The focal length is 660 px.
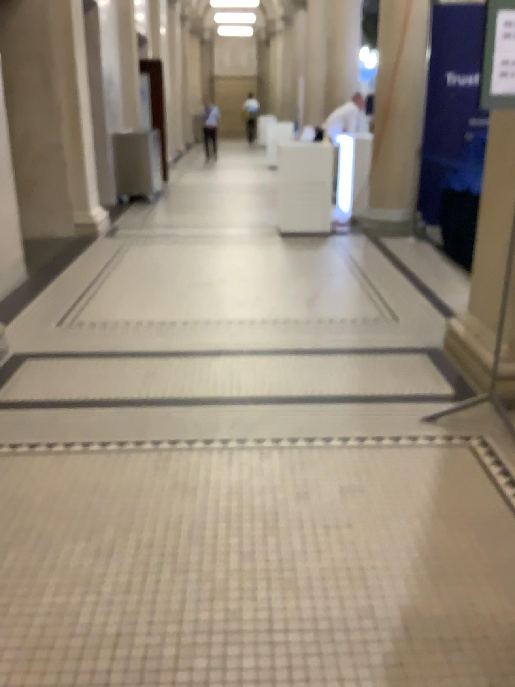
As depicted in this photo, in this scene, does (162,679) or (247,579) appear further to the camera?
(247,579)

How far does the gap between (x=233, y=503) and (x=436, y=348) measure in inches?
80.8

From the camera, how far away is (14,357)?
393 centimetres

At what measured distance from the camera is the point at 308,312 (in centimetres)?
475

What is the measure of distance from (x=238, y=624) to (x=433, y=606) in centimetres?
59

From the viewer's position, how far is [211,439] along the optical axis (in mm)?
2997

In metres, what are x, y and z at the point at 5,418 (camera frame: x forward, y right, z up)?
(3.20, -1.22, -0.36)

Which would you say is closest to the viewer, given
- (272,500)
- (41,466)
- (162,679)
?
(162,679)

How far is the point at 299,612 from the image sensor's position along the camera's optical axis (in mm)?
1971

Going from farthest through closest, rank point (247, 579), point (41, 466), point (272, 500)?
point (41, 466) → point (272, 500) → point (247, 579)

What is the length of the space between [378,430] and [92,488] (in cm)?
131

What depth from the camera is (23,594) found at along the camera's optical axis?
6.74ft

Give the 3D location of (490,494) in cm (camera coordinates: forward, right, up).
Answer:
(254, 90, -58)

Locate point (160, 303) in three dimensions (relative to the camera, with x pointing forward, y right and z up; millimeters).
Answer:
(4960, -736, 305)

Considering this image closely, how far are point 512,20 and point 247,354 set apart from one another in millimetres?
2246

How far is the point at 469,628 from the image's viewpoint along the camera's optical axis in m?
1.90

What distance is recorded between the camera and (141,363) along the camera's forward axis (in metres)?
3.87

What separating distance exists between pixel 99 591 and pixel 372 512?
1009 millimetres

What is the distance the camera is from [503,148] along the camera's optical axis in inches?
111

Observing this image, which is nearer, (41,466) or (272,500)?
(272,500)

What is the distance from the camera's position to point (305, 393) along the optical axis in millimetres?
3460

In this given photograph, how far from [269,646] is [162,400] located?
172 centimetres
